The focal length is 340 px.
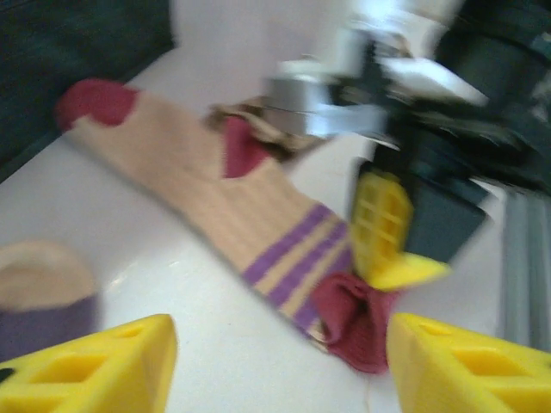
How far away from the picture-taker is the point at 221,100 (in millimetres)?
330

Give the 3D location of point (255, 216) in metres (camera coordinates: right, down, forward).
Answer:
(-0.015, 0.008, 0.246)

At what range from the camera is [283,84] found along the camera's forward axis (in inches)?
5.47

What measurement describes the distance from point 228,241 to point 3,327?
126 millimetres

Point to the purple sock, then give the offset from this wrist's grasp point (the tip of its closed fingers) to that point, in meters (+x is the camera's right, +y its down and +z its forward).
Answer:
[39, 314], offset (-0.123, 0.021, 0.078)

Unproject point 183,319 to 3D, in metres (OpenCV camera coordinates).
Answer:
(-0.053, 0.065, 0.194)

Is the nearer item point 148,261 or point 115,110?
point 148,261

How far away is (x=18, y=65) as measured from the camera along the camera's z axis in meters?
0.219

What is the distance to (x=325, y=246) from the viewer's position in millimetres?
230

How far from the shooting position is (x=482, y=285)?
0.237 m

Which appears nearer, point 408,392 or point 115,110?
point 408,392

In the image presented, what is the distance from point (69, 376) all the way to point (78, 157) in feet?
0.754

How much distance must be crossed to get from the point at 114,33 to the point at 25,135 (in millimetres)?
117

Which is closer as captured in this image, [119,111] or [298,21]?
[119,111]

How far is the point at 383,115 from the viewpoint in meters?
0.136

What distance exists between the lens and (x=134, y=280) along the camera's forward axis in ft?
0.671

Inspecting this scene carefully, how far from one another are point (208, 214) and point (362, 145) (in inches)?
6.36

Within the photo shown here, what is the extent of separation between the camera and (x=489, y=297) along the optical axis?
0.231 metres
